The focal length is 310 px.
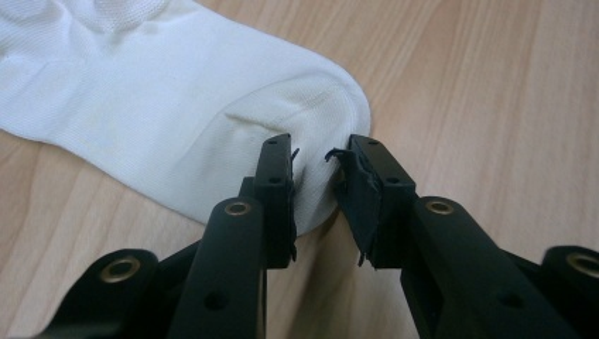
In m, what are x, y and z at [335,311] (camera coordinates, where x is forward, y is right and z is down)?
(0.095, 0.012, 0.044)

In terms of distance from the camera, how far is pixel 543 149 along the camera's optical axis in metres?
0.114

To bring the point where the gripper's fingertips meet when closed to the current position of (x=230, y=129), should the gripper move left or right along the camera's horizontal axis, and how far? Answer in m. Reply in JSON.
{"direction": "left", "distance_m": 0.034}

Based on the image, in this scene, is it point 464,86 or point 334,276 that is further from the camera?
point 464,86

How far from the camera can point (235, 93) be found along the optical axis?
0.378 ft

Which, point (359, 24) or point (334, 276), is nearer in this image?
point (334, 276)

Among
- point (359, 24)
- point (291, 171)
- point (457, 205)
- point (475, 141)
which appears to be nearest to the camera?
point (457, 205)

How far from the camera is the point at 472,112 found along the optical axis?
0.120 m

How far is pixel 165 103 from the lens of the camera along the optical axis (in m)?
0.113

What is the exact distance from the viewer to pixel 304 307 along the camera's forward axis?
96 millimetres

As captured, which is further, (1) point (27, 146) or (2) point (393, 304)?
(1) point (27, 146)

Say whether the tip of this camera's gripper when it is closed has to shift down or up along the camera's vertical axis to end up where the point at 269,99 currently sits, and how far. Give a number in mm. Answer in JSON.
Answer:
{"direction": "up", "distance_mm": 31}

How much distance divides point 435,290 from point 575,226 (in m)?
0.076

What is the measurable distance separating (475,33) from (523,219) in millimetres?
83

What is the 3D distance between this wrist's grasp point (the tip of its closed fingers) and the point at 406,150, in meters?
0.033

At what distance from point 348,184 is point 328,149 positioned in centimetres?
1.4

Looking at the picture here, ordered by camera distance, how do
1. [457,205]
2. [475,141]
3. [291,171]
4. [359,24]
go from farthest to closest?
[359,24]
[475,141]
[291,171]
[457,205]

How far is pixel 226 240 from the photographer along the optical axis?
0.062m

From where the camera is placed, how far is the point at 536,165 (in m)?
0.111

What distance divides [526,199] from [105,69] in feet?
0.537

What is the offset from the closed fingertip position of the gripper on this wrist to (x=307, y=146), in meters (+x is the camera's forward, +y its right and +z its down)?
(-0.012, -0.008, -0.014)

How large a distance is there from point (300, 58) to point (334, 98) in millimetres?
34

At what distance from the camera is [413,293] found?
0.070 meters

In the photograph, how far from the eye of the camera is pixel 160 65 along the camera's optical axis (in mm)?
123

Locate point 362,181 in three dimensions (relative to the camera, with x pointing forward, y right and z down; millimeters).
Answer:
(82, 17, 3)

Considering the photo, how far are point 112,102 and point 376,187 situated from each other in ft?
0.342

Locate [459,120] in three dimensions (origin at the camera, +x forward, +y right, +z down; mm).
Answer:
(119, 63, -19)
